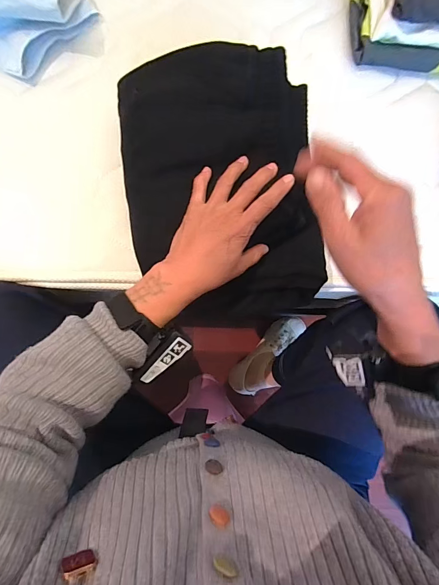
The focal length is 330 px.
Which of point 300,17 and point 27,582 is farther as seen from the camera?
point 300,17

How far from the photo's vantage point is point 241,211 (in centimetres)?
35.5

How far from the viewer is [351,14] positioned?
1.673ft

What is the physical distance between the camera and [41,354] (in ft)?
0.94

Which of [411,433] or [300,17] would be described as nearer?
[411,433]

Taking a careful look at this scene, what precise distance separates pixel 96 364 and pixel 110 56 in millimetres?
479

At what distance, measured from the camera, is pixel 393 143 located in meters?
0.51

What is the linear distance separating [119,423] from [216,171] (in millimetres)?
442

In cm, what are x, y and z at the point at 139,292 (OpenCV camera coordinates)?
(-7.9, 0.0, 32.5)

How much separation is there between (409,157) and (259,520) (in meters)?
0.53

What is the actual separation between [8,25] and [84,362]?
507 millimetres

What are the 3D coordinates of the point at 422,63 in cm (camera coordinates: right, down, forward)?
(30.4, -34.4, 49.6)

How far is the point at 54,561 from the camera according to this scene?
0.20m

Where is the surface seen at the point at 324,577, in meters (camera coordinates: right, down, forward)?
(0.064, 0.174, 0.202)

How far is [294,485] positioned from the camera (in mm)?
256

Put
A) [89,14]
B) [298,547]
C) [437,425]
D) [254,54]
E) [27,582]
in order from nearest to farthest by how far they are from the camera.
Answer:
[27,582]
[298,547]
[437,425]
[254,54]
[89,14]

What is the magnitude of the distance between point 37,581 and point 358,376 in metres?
0.27

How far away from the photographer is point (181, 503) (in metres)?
0.23

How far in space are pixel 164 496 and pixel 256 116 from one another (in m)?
0.38

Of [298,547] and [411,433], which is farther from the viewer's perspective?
[411,433]

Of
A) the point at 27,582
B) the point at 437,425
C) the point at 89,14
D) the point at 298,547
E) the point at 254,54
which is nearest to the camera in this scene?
the point at 27,582

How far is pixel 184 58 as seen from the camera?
366 mm

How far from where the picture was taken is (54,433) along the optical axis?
27.3 cm
